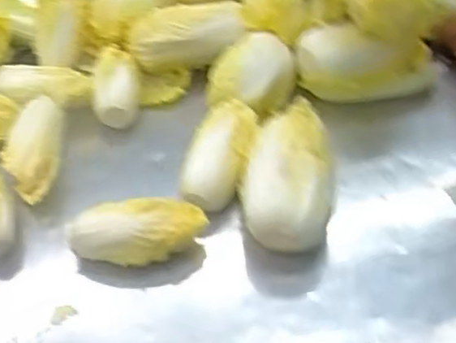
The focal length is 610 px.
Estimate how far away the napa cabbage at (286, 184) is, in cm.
55.9
